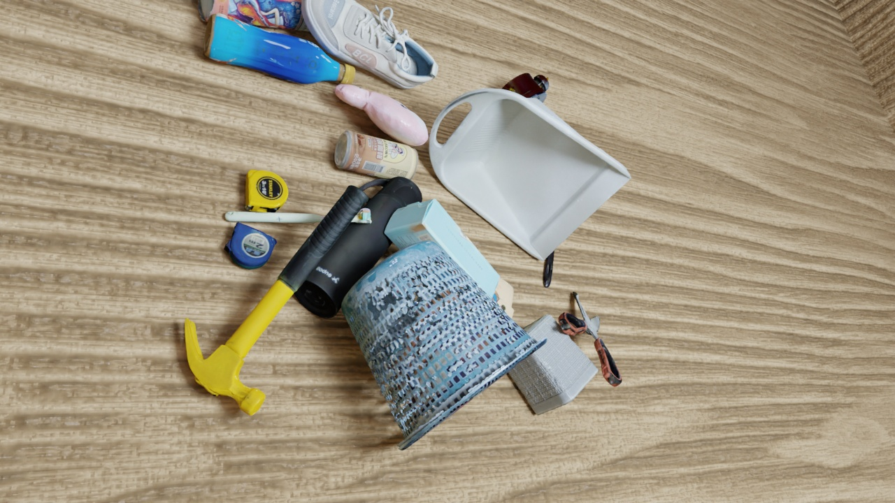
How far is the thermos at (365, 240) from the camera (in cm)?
90.0
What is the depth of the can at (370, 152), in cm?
97.1
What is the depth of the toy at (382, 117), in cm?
99.3
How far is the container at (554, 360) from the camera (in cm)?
96.7
